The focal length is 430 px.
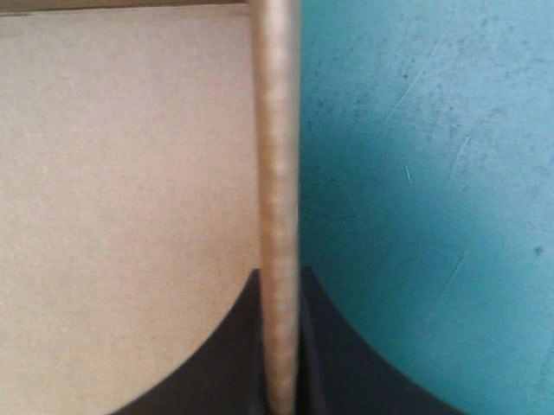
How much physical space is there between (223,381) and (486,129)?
0.211m

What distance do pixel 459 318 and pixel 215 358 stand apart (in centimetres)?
19.8

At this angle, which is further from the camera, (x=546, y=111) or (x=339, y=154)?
(x=339, y=154)

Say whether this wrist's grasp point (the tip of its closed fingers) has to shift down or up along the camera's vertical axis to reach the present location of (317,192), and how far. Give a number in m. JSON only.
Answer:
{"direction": "up", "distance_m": 0.029}

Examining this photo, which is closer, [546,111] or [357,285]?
[546,111]

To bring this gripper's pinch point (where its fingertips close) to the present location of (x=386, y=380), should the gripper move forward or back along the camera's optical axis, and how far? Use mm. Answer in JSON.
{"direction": "back", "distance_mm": 54}

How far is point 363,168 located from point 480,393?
5.40 inches

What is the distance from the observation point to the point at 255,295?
10.1 centimetres

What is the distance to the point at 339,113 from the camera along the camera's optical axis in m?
0.260

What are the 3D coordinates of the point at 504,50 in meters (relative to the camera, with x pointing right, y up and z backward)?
(0.119, 0.072, -0.226)

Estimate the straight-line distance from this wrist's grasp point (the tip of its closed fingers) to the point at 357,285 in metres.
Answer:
0.144

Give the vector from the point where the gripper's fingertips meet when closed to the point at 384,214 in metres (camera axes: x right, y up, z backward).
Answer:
(0.062, 0.016, -0.128)

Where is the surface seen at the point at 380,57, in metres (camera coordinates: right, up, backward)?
(0.061, 0.076, -0.250)

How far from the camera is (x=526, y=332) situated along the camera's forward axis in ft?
0.731

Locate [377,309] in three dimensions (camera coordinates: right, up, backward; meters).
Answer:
(0.059, -0.072, -0.251)

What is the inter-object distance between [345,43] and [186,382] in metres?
0.230

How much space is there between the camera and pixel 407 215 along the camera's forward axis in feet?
0.805

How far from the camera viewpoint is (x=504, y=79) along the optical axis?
0.742 ft

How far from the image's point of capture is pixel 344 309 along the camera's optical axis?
0.259 metres

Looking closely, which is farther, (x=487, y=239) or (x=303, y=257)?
(x=303, y=257)

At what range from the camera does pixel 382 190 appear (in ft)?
0.822

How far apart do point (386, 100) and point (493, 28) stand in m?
0.065

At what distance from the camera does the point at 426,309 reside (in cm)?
24.2

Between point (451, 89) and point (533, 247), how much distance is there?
0.093 meters

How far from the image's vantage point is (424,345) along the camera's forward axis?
0.242 m
